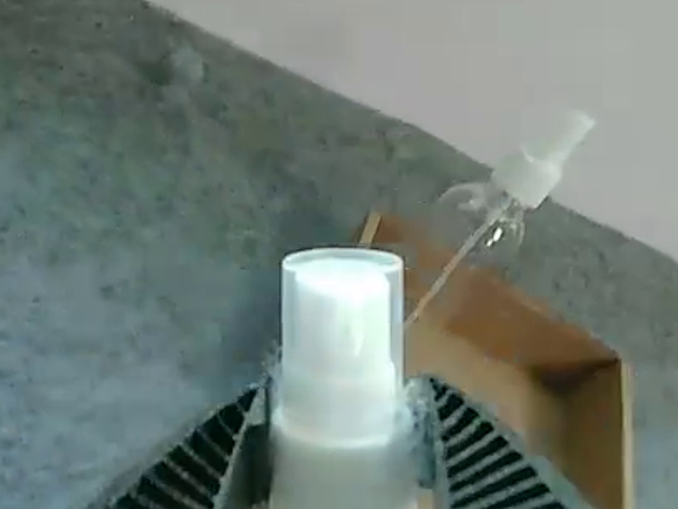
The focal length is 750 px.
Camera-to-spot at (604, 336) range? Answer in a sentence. It's 0.482 meters away.
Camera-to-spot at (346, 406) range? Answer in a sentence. It's 0.117 meters away.
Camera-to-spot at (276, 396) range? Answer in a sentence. It's 0.125 meters away.
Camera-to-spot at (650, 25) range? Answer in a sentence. It's 0.438 meters away.
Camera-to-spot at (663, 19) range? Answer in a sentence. It's 0.435 meters away.
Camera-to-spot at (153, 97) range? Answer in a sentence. It's 0.414 meters away.
